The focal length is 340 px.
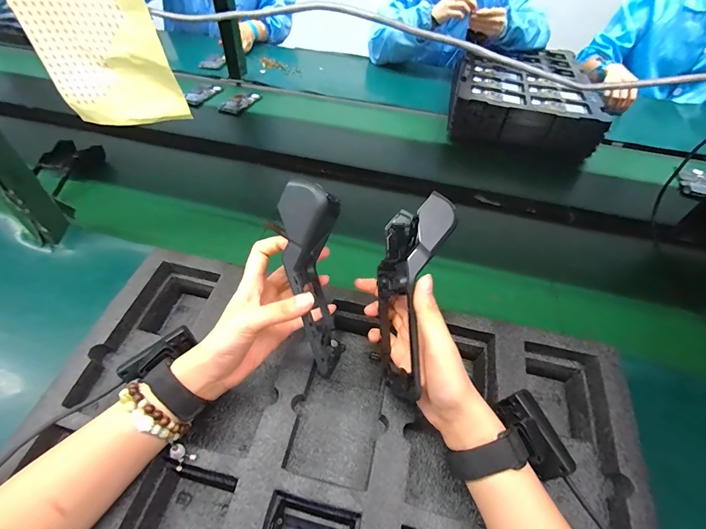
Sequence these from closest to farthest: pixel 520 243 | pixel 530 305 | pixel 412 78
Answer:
pixel 530 305 → pixel 520 243 → pixel 412 78

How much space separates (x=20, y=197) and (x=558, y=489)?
0.760 metres

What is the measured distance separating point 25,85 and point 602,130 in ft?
5.726

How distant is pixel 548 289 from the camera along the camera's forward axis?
1.823 feet

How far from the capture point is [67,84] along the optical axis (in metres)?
0.354

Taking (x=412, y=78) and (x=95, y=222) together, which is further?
(x=412, y=78)

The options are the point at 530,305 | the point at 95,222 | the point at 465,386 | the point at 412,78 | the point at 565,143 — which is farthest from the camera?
the point at 412,78

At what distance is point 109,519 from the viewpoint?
0.934 feet

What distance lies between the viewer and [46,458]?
0.891ft

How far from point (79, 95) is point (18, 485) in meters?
0.363

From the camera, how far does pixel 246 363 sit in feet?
1.059

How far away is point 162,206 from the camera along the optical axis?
65.3 cm

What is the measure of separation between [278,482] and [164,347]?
0.163 meters

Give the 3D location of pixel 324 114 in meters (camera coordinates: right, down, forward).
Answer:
(-0.078, -0.407, 0.946)

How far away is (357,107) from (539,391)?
80.1cm

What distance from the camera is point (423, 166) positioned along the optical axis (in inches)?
35.36

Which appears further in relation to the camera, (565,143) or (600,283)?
(565,143)

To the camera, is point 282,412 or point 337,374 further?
point 337,374

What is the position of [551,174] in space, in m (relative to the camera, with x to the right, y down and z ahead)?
(0.478, -0.217, 0.842)

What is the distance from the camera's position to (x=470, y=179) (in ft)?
2.921

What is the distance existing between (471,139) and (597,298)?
47.0 centimetres

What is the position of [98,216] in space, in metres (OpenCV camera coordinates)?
(-0.441, -0.083, 0.593)

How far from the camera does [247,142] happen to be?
3.170ft
